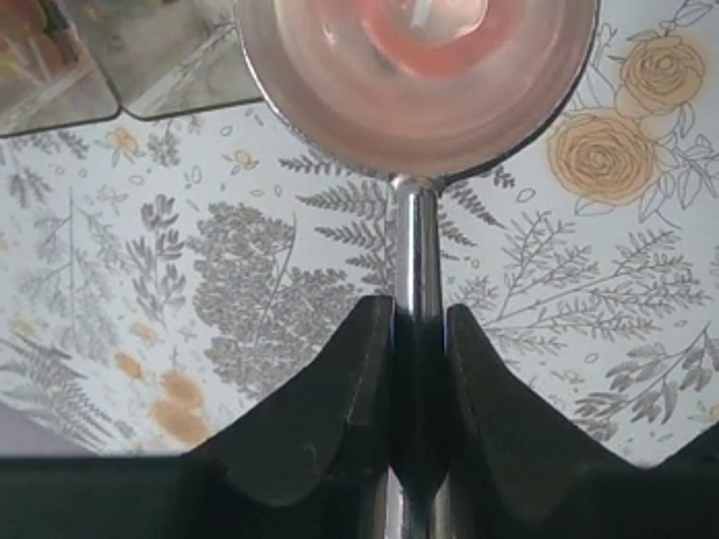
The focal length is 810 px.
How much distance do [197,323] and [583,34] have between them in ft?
1.214

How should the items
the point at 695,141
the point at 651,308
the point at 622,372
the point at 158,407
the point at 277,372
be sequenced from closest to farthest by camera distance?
1. the point at 695,141
2. the point at 651,308
3. the point at 622,372
4. the point at 277,372
5. the point at 158,407

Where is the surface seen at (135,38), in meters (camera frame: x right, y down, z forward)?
(-0.079, -0.082, 0.289)

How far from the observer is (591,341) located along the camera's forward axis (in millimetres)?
352

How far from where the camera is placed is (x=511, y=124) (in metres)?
0.127

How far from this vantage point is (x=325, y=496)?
65mm

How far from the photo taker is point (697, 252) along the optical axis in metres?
0.299

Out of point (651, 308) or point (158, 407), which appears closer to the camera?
point (651, 308)

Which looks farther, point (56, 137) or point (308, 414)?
point (56, 137)

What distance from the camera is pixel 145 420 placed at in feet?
1.874

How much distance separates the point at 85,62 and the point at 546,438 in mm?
331

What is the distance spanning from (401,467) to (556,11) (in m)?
0.074

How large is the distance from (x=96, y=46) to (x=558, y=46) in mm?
196

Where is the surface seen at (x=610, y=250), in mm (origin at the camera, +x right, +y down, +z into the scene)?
(100, -7, 315)

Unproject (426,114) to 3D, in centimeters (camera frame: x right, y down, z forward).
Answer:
(1.1, -2.5, 12.8)

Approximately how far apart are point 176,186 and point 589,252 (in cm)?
19.9

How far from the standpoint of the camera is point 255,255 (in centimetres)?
40.6

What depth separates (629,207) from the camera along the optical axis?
29.8cm

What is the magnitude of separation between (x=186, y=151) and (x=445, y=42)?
269 millimetres

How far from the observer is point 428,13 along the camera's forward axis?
12.4 centimetres

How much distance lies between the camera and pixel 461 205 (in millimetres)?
331

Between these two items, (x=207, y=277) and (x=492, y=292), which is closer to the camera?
(x=492, y=292)

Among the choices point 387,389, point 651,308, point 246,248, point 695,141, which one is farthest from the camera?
point 246,248
